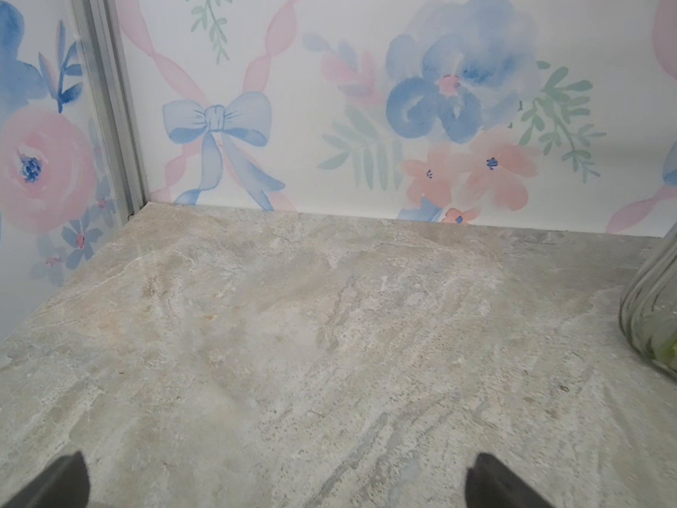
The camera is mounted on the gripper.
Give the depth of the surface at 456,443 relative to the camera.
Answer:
0.252 m
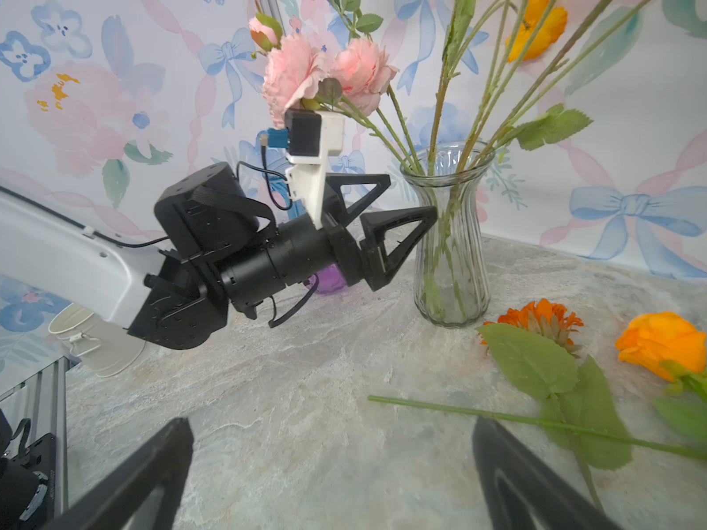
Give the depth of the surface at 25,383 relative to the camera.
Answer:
0.553 m
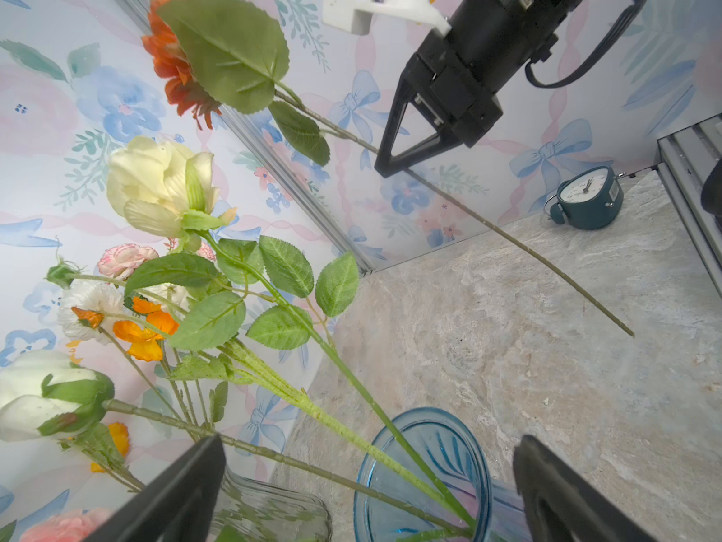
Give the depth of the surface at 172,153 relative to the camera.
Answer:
0.216 m
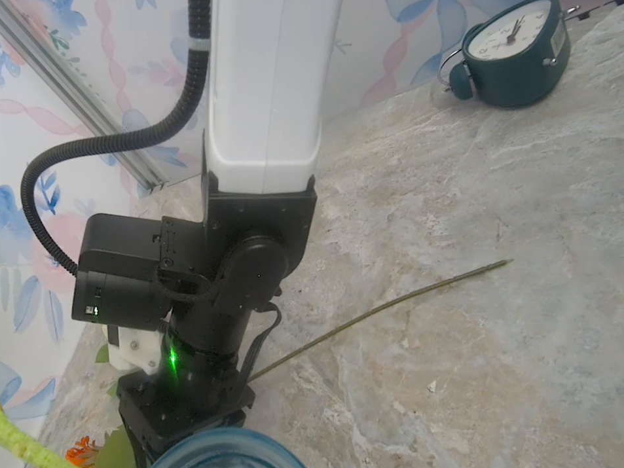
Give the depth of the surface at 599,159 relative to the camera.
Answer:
0.439 m
